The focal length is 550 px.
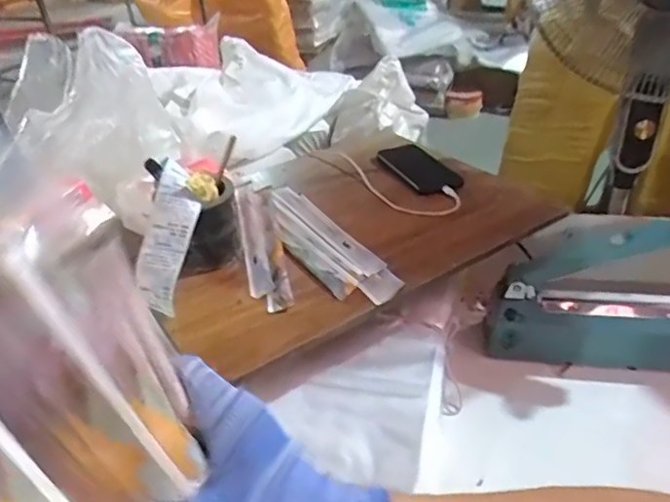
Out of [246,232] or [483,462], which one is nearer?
[483,462]

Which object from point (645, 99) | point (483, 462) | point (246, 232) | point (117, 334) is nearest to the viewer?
point (117, 334)

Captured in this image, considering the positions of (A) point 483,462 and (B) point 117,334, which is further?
(A) point 483,462

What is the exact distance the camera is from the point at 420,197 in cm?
81.9

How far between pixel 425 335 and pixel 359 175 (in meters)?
0.31

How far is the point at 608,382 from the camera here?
688mm

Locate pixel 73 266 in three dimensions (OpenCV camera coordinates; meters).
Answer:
(-0.105, 0.006, 0.219)

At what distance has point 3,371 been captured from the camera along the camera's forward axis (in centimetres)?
20.5

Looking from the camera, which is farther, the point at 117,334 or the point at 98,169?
the point at 98,169

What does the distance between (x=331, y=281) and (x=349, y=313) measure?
57 mm

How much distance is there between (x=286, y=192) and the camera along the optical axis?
0.84 meters

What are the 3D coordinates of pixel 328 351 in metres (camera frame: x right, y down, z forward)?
(-0.008, 0.121, 0.654)

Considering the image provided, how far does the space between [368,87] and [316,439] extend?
174.3 cm

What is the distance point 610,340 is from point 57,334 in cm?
67.6

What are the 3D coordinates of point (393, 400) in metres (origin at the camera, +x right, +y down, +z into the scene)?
(0.062, 0.157, 0.575)

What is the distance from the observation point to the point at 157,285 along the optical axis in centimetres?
60.1

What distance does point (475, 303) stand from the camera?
84.2cm

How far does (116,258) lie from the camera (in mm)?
237

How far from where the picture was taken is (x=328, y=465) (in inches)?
20.95

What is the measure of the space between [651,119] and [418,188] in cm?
41.1

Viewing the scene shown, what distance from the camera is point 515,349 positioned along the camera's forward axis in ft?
2.38

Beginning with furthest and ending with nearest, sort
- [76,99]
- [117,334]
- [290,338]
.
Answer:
[76,99]
[290,338]
[117,334]

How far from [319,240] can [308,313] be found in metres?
0.14
